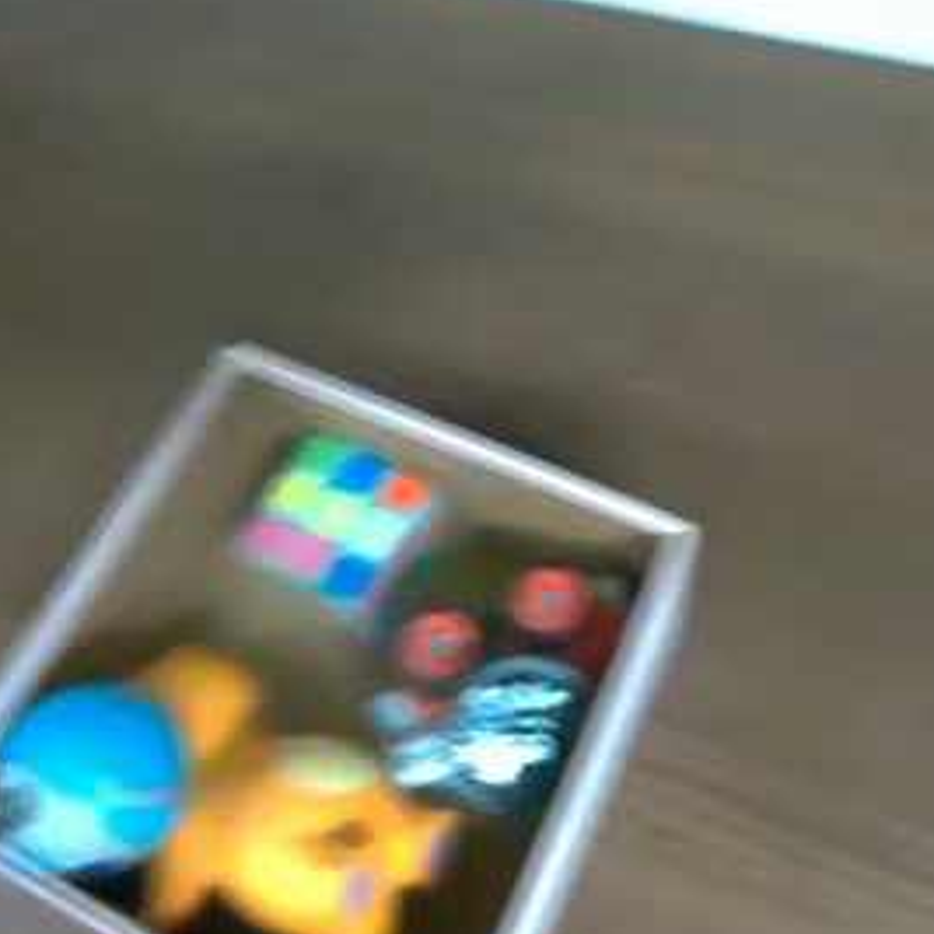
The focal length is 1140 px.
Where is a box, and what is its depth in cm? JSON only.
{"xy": [148, 575], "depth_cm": 42.3}
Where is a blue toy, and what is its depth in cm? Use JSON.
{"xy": [96, 743], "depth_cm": 35.5}
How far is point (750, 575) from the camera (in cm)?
48.2
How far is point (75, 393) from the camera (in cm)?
55.1
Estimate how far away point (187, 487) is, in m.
0.429
